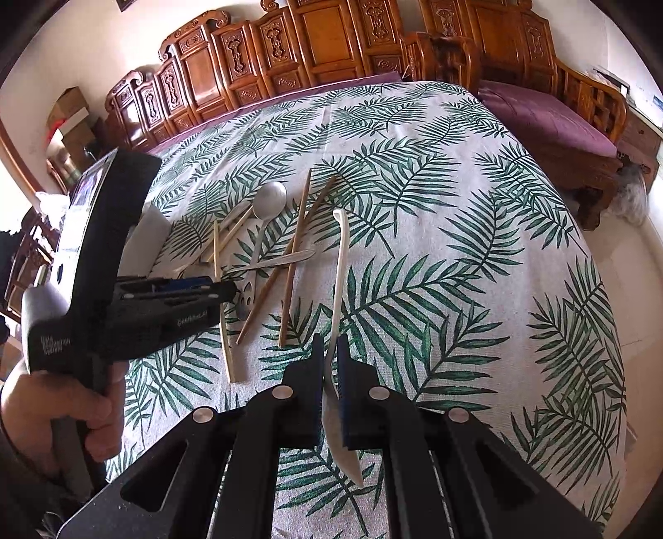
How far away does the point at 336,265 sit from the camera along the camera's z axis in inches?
8.46

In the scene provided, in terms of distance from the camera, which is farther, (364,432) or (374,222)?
(374,222)

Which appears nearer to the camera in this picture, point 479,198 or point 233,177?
point 479,198

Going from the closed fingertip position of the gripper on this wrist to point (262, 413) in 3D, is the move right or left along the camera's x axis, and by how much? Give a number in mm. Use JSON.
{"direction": "left", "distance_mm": 22}

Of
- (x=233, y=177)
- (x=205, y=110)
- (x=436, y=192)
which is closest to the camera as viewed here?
(x=436, y=192)

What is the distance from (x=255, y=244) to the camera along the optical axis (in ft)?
0.832

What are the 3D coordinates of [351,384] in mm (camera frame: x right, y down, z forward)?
(8, 37, 86)

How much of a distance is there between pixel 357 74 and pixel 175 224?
1.090 m

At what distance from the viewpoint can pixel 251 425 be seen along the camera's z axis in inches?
2.51

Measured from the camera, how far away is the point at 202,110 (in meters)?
1.088

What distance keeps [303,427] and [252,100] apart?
143.8cm

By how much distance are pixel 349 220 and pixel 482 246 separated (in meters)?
0.126

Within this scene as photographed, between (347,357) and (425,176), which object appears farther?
(425,176)

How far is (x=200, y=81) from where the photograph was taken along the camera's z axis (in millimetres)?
953

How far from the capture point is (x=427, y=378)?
149 millimetres

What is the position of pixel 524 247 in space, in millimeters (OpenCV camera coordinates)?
(174, -29, 178)

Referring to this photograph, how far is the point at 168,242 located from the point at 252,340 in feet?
0.732

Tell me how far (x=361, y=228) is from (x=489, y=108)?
0.676m

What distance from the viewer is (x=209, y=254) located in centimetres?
26.5

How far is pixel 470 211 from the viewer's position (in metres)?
0.212

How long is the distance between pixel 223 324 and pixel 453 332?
18.1 centimetres

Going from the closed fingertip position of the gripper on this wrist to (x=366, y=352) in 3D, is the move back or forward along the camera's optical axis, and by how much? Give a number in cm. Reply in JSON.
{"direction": "forward", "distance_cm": 4.0}

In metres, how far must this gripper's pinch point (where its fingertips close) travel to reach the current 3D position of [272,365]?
0.072

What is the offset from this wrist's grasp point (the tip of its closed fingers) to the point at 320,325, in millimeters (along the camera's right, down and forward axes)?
(-8, -3, 59)

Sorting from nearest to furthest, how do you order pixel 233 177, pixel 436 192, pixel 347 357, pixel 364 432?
pixel 364 432
pixel 347 357
pixel 436 192
pixel 233 177

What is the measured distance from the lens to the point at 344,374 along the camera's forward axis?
91 mm

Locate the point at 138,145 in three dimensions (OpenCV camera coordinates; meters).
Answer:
(-1.391, -0.974, 1.267)
